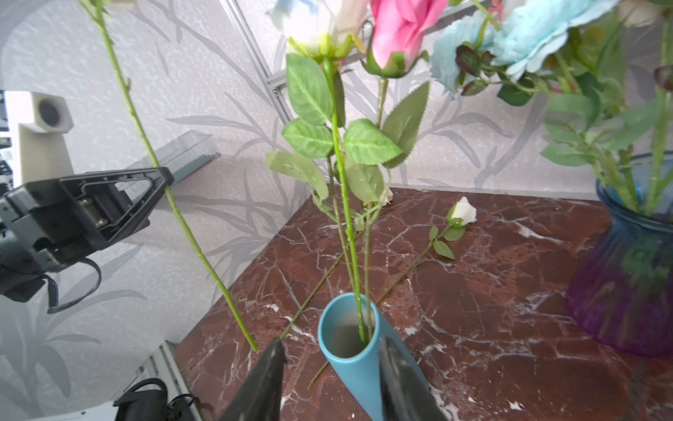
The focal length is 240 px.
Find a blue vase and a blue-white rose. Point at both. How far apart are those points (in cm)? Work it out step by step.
Blue vase: at (356, 369), depth ≈ 22.9 cm
Blue-white rose: at (307, 19), depth ≈ 15.7 cm
Offset in the image plane ≈ 26.5 cm
Depth offset = 22.9 − 15.7 = 7.2 cm
Distance = √(offset in the image plane² + depth offset²) = √(26.5² + 7.2²) = 27.5 cm
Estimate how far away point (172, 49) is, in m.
0.631
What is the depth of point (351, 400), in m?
0.394
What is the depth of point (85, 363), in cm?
58.7
